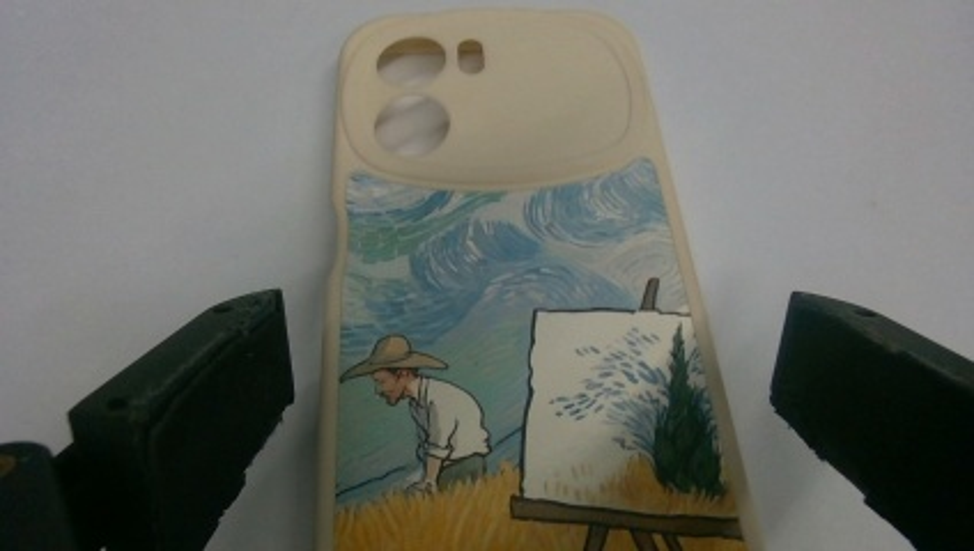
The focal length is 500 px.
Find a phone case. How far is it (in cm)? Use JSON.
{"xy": [529, 432], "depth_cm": 10.0}
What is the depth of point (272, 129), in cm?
13.9
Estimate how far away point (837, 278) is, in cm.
12.6
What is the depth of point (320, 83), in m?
0.15
